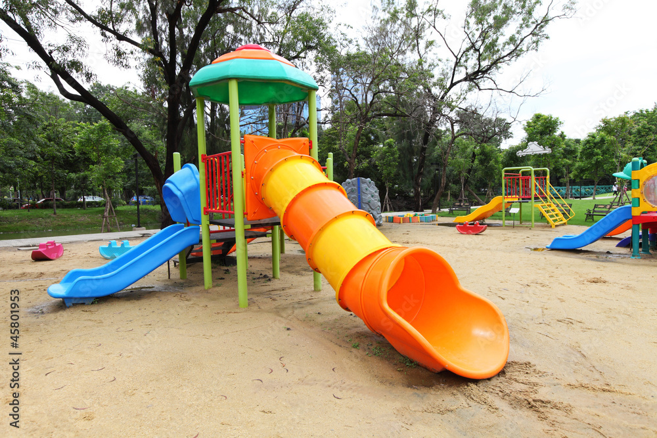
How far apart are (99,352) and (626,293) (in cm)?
636

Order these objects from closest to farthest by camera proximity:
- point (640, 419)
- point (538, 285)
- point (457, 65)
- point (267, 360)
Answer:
point (640, 419), point (267, 360), point (538, 285), point (457, 65)

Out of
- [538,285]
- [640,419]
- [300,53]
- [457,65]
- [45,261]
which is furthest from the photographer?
[457,65]

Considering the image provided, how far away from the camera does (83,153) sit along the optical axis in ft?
80.9

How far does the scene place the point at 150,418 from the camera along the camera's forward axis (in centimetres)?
232

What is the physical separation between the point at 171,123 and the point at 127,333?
11.0 metres

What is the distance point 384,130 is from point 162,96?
18.9m

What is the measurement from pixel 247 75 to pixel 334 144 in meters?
23.3

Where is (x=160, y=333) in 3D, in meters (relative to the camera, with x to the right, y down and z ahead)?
(-1.74, 1.19, 3.86)

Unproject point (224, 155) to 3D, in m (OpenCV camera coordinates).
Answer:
(-1.47, -0.90, 5.25)

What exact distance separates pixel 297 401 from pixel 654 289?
5.47 metres

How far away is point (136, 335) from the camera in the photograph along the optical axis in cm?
383

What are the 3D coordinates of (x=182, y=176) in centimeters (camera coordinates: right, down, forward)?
(-247, -73, 631)

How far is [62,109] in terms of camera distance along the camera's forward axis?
30.4 meters

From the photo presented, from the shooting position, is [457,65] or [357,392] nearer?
[357,392]

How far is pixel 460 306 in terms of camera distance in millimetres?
3434

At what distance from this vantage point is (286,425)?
7.36ft

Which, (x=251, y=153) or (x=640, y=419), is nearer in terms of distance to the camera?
(x=640, y=419)

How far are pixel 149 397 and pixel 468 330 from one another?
2587 mm

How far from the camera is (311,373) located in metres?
2.94

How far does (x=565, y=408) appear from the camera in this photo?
7.88ft

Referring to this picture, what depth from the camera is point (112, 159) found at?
18.1 meters

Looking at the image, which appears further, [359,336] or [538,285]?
[538,285]
